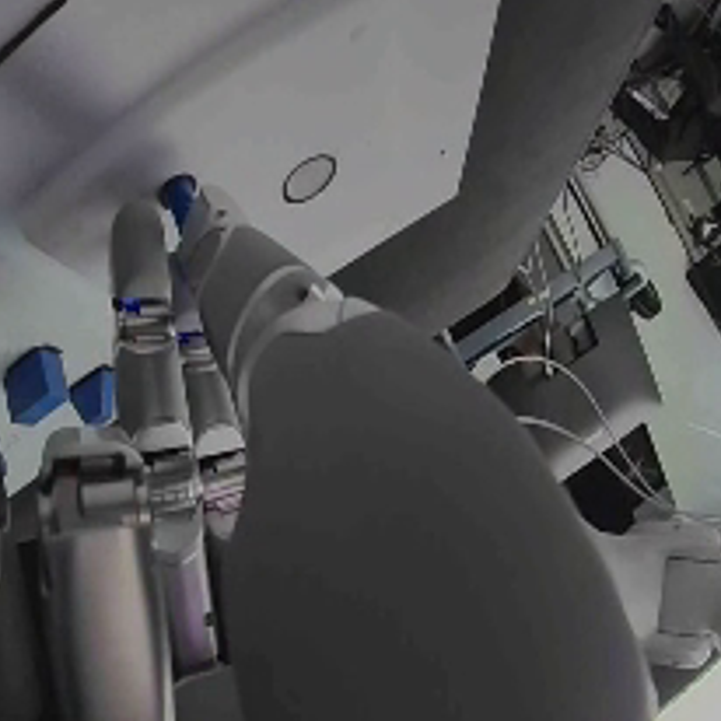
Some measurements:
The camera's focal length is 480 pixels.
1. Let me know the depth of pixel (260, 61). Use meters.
0.110
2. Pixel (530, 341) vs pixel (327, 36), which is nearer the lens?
pixel (327, 36)
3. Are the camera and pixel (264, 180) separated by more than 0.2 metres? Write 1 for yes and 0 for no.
0
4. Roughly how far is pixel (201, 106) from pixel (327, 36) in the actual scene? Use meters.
0.037
